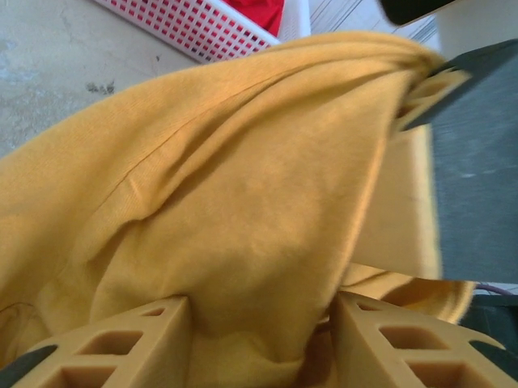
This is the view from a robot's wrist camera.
Distance to the camera of the cloth @ <214, 183>, compared with the white basket @ <207, 30>: closer.
In image terms, the vertical direction the cloth @ <214, 183> must move to reach the white basket @ <207, 30> is up.
As seen in the photo, from the gripper the cloth @ <214, 183> is off to the left.
The gripper backs away from the white basket @ <207, 30> by moving to the right.
